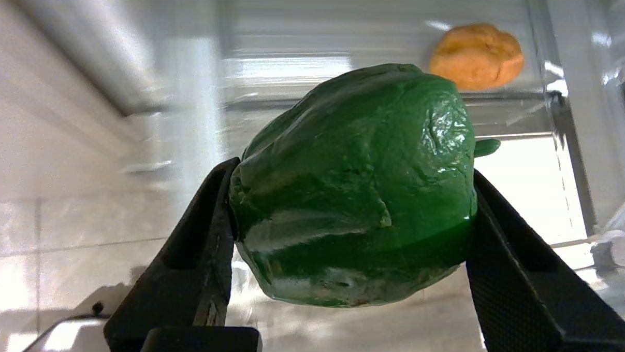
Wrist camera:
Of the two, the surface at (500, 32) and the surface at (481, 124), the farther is the surface at (481, 124).
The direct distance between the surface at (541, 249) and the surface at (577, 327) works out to 2.2 centimeters.
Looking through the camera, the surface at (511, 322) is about 7.5 centimeters away.
